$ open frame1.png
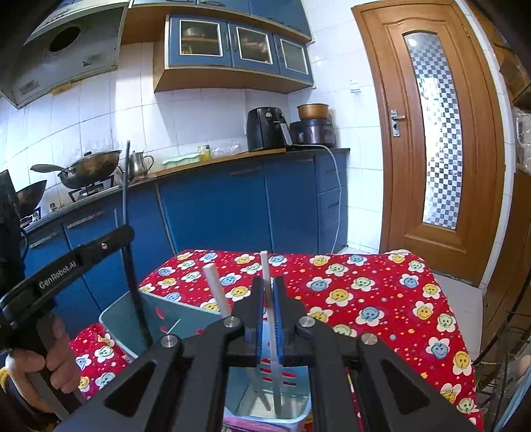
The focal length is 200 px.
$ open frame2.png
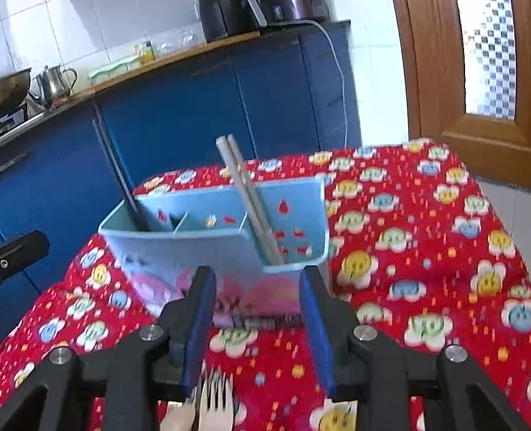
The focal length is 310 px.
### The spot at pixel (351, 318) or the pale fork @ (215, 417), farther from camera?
The more distant is the pale fork @ (215, 417).

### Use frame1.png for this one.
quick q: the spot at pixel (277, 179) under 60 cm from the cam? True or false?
False.

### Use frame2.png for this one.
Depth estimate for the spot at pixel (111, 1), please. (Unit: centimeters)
It's about 96.2 cm away.

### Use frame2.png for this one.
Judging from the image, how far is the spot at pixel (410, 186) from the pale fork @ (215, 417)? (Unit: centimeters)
Best guess: 34.9 cm.

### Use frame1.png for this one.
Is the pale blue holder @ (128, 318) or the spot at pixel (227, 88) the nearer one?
The pale blue holder @ (128, 318) is closest.

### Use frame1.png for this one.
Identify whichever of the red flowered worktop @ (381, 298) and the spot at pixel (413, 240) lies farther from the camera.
I'd go with the spot at pixel (413, 240).

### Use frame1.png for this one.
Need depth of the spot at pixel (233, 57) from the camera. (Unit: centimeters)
About 81.3 cm from the camera.

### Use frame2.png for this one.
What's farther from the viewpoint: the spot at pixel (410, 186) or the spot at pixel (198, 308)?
The spot at pixel (410, 186) is the more distant one.

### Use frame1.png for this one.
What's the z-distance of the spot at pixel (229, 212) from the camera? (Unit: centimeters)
82.8 cm.

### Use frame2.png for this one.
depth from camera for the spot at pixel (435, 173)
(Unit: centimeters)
Looks like 39.1 cm.

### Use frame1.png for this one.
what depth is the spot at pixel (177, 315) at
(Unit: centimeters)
About 16.5 cm.

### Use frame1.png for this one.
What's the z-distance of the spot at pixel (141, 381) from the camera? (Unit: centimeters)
The spot at pixel (141, 381) sits about 4.4 cm away.

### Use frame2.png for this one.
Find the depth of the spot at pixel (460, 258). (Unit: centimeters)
Close to 26.1 cm.

